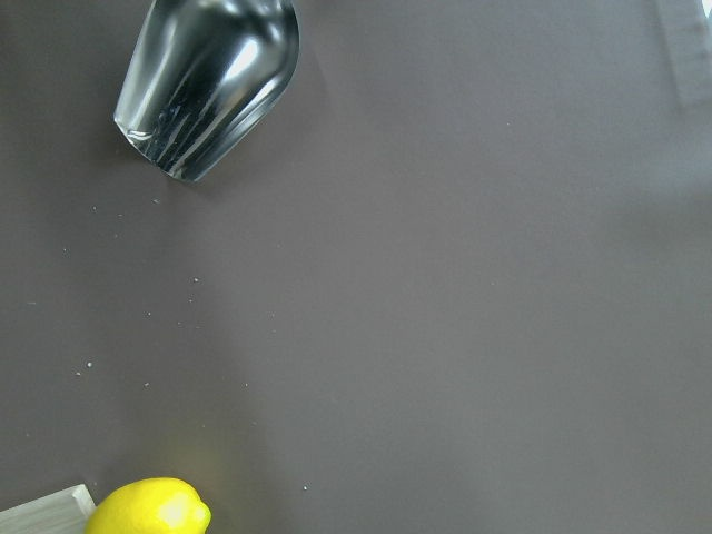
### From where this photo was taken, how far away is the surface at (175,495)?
About 35.9 centimetres from the camera.

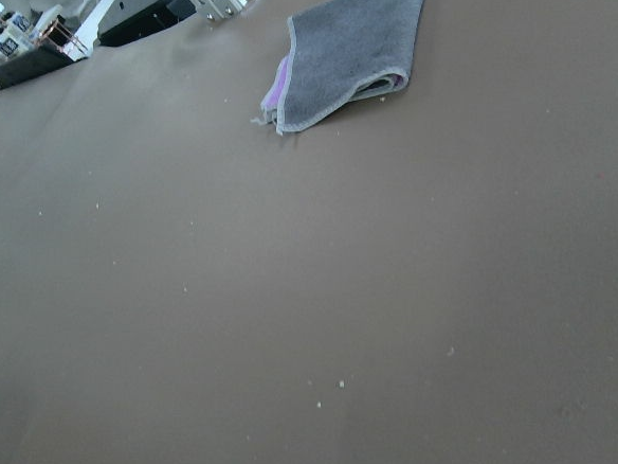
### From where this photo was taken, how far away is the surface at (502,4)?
About 30.7 centimetres from the camera.

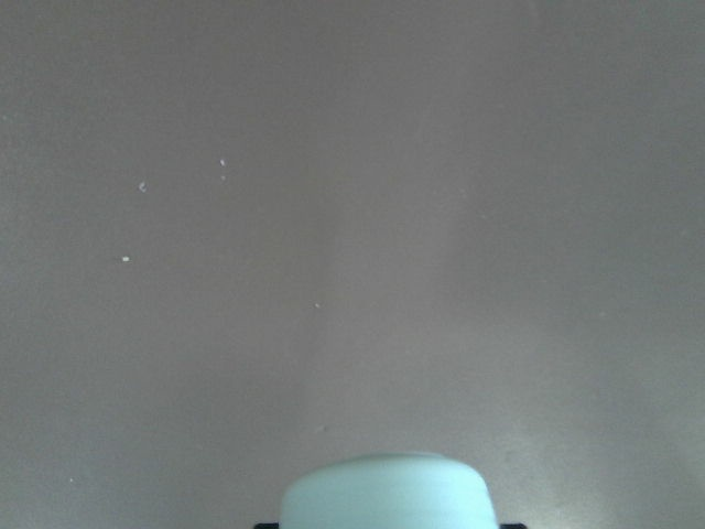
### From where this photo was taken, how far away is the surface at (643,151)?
About 15.3 centimetres from the camera.

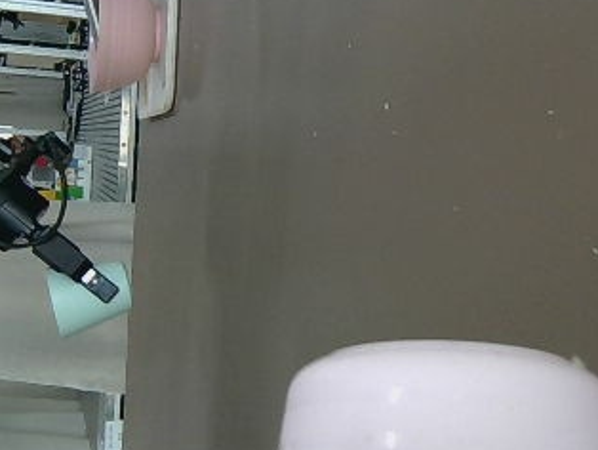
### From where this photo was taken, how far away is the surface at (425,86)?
About 46.0 centimetres from the camera.

